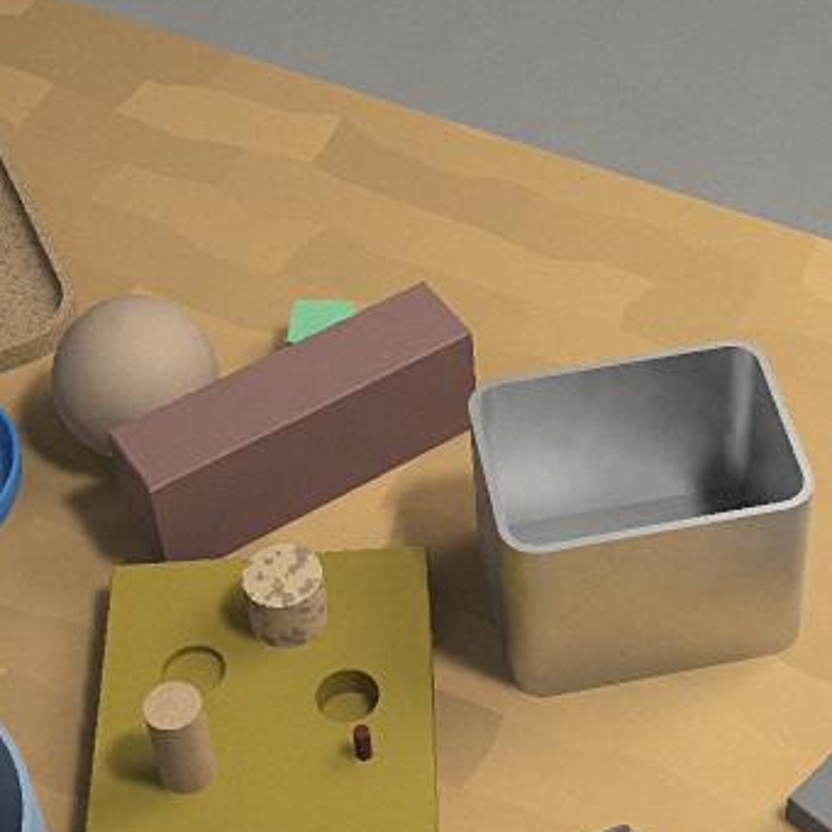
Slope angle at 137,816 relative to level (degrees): 0
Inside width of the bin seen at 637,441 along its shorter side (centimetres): 6.3
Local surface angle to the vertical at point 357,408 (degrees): 0
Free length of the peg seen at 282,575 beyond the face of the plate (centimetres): 2.0
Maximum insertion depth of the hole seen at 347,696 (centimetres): 1.2
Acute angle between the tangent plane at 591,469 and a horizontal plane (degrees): 90
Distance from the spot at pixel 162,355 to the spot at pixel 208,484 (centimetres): 5.0
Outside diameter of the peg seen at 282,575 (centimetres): 2.4
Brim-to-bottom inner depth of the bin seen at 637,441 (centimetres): 6.7
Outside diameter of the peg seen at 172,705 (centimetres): 1.6
